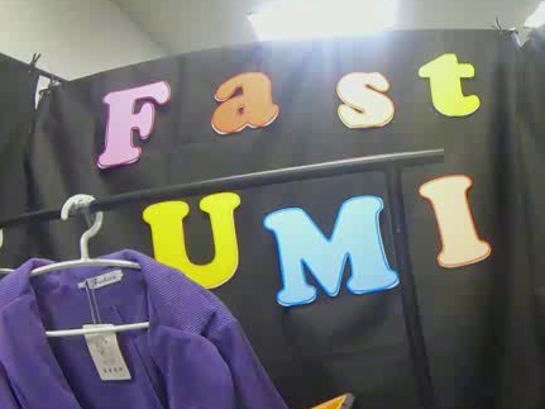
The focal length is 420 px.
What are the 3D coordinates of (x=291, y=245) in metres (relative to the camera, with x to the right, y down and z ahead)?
(0.055, 0.134, 1.204)

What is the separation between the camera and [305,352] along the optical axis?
1.101 m

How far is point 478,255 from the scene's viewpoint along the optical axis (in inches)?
42.05

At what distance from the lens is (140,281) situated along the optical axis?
0.535m

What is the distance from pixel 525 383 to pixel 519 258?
18.35 inches

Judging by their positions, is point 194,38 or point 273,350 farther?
point 194,38

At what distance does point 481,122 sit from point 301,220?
2.300 feet

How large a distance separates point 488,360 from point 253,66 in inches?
54.49

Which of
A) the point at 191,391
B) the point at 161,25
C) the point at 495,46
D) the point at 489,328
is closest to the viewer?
the point at 191,391

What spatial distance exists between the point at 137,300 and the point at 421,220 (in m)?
0.881

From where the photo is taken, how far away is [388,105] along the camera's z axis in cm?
128.0

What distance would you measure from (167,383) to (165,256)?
82.3cm

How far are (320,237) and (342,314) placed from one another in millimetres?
262

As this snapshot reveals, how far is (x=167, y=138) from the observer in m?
1.407

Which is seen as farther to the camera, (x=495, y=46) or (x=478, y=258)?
(x=495, y=46)

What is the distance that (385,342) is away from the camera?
105.9 cm

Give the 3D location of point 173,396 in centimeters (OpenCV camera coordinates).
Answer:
(-16.1, 27.6, 48.6)

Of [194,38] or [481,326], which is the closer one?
[481,326]

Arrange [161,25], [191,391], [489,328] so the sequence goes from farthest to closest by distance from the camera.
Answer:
[161,25]
[489,328]
[191,391]

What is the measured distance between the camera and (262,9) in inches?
126.61

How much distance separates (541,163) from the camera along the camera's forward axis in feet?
3.281

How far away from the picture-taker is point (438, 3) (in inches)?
116.50

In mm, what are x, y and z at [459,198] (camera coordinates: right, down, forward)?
(563, -24, 1125)
